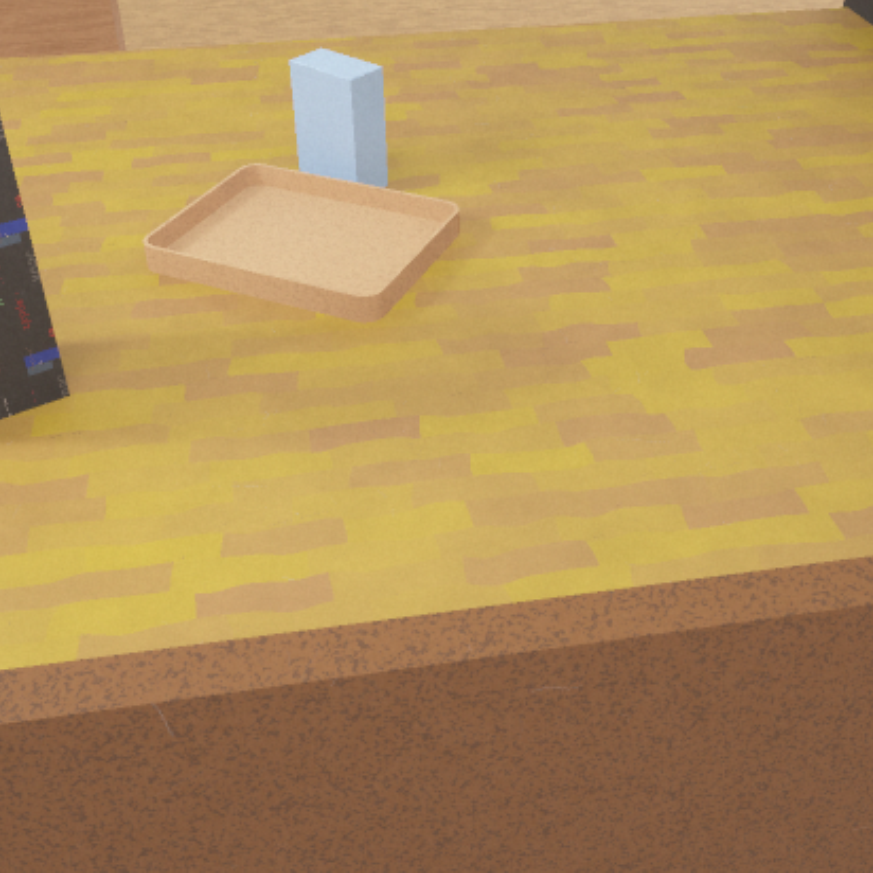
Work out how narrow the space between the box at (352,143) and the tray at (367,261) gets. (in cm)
0.7 cm.
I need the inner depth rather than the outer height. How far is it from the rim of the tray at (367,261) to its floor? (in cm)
1.8 cm.
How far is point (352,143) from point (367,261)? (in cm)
11.5 cm.
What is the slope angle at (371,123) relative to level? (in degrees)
90°.
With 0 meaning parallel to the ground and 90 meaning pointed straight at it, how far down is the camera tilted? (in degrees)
39°.
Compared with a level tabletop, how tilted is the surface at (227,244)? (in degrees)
0°.
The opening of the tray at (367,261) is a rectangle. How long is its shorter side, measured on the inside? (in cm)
14.5 cm.
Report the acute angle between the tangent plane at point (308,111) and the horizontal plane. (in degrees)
90°.
